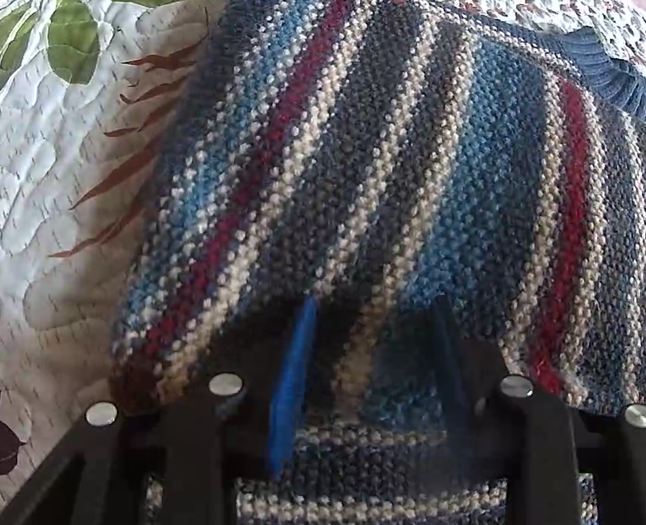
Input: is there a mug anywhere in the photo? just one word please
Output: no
Input: What's the distance from my viewpoint to the ribbed navy collar at column 634, row 82 in inches? Roughly is fine. Tell me briefly.
Output: 7 inches from the camera.
Input: Let me know the depth of the point at column 410, row 338. I need it in inches. Roughly is fine. Answer in a sentence.
Output: I'd estimate 5 inches.
Input: I want to know how far the point at column 611, row 328 is from the camera. I need it in inches. Roughly is fine. Tell me briefly.
Output: Approximately 5 inches.
Input: What's the distance from my viewpoint to the knitted sweater at column 437, row 170 in inches? Roughly is fine. Tell me briefly.
Output: Maybe 5 inches.
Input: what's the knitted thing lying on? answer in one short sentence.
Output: it's lying on a white quilted cover with a leaf pattern.
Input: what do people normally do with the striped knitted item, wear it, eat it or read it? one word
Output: wear
